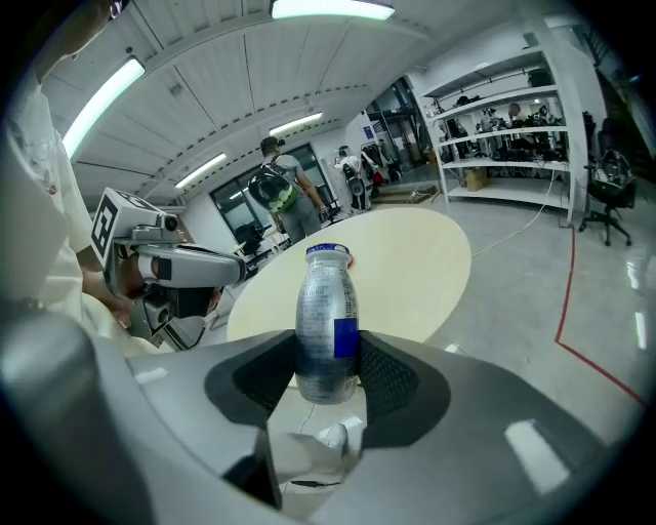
From this vantage point, how far off is the spot at [244, 196] in meters? Number only.
4.43
Is the spot at [370, 252] set back farther from the camera than the spot at [356, 180]? (Y/N)
N
What's the depth of the spot at [386, 206] in this frame in meters? Number only.
3.48
Pick the farther one: the spot at [453, 264] or the spot at [407, 186].
spot at [407, 186]
Along the viewing direction, how far away is the spot at [256, 250] in meters? Number only.
4.64
